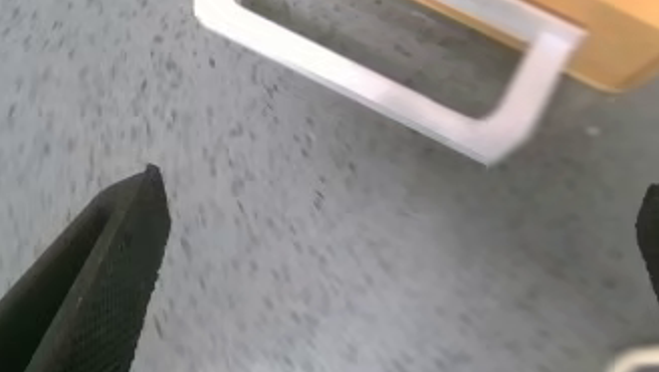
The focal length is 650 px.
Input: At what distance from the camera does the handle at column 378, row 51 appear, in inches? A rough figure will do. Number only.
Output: 12
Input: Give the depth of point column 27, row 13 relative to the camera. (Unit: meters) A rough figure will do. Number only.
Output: 0.32
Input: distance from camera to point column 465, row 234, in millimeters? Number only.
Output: 288
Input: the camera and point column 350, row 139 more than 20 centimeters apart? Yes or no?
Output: yes
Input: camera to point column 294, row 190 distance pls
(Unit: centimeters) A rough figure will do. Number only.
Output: 30
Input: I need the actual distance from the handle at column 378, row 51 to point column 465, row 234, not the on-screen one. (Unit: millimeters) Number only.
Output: 91
